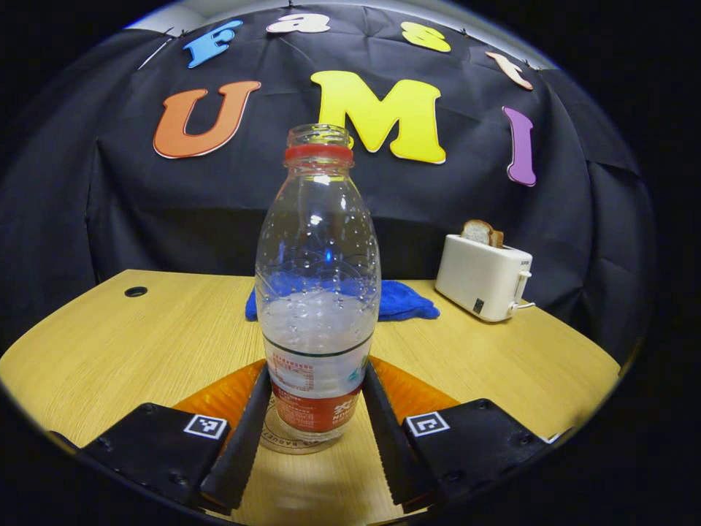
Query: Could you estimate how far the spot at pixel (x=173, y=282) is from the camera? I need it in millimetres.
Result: 411 millimetres.
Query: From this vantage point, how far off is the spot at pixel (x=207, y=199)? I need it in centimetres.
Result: 43.9 centimetres.
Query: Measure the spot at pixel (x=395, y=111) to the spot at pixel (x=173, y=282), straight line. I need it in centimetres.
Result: 70.5 centimetres.
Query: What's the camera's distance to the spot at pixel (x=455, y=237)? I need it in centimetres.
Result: 49.7 centimetres.
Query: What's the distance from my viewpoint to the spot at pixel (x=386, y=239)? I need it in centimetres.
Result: 54.5 centimetres.
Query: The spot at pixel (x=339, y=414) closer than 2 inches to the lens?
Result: No.
